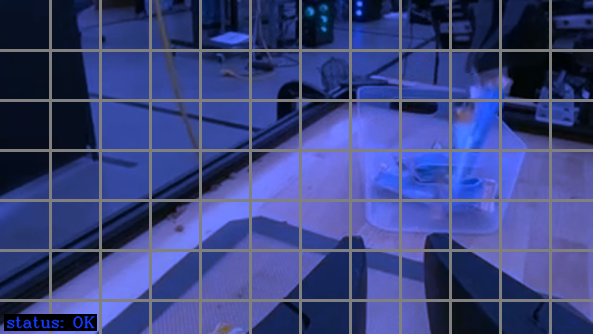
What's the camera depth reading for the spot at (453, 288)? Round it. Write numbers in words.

Three inches.

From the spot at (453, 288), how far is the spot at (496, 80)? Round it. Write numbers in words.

Sixteen inches.

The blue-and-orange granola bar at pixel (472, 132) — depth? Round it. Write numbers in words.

Eighteen inches.

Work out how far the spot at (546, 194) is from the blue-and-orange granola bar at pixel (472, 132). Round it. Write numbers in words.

Five inches.

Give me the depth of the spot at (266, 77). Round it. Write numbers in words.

One hundred sixty-three inches.

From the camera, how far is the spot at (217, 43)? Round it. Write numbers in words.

One hundred seventy-eight inches.

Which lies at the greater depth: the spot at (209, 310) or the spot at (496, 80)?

The spot at (496, 80).

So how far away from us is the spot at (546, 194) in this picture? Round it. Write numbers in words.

Twenty inches.

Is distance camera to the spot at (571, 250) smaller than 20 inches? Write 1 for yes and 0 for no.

1

